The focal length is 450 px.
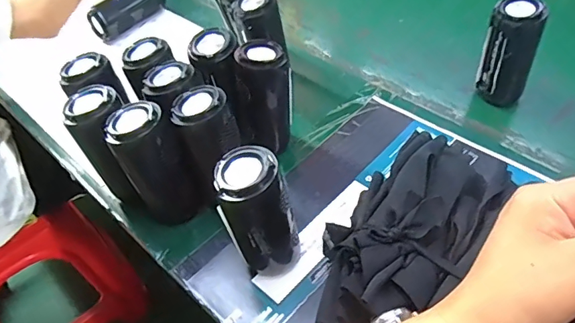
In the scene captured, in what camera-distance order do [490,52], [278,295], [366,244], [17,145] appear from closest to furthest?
1. [366,244]
2. [278,295]
3. [490,52]
4. [17,145]

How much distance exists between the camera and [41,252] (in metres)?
0.96

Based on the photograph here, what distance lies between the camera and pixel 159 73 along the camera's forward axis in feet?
1.67

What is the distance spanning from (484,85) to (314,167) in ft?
0.88

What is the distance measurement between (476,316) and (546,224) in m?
0.06

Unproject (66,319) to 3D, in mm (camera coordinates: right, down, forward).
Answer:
(-657, 468, 1345)

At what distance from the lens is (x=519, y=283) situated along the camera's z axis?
230 mm

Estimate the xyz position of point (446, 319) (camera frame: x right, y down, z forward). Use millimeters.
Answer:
(87, 86, 245)

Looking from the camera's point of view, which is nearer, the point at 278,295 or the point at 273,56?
the point at 278,295

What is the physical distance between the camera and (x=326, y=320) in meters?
0.40

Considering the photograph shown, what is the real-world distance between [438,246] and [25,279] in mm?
1267

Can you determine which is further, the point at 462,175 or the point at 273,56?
the point at 273,56

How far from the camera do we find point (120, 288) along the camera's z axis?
1.10 meters

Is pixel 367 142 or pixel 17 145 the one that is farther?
pixel 17 145

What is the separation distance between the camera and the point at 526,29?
554mm

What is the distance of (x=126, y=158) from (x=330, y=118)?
28.8 centimetres

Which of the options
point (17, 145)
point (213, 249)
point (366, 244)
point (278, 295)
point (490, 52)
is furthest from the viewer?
point (17, 145)

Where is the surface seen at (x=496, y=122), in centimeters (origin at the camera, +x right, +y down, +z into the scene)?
(28.8, -5.3, 62.4)

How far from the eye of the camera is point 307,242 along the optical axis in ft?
1.67

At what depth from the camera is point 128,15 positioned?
2.646 ft

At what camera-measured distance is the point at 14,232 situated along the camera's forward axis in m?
0.89

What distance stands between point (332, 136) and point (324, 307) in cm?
27.5

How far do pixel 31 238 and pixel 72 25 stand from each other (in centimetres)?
44.8
